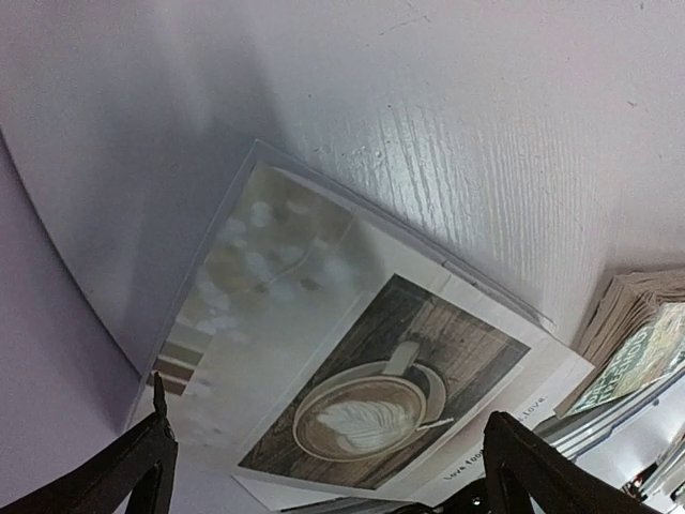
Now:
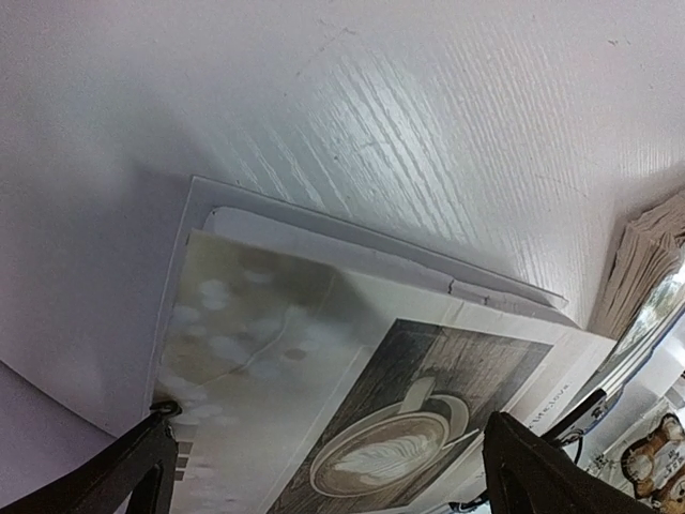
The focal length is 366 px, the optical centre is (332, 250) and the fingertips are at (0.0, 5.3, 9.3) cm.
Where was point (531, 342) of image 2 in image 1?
[509, 336]
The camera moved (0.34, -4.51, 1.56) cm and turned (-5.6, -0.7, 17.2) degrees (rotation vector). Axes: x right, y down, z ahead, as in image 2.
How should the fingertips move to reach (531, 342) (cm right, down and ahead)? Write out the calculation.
Match in image 1: (509, 336)
Lens distortion: too large to triangulate
Estimated depth ≈ 13.4 cm
Right of the camera ≈ 8.3 cm
Down from the camera ≈ 3.8 cm
Offset = (right, down, depth) - fingertips = (8.3, 3.8, 13.4) - (0.0, 5.3, 9.3) = (8.3, -1.5, 4.1) cm
Would the fingertips close on that exact spot? no
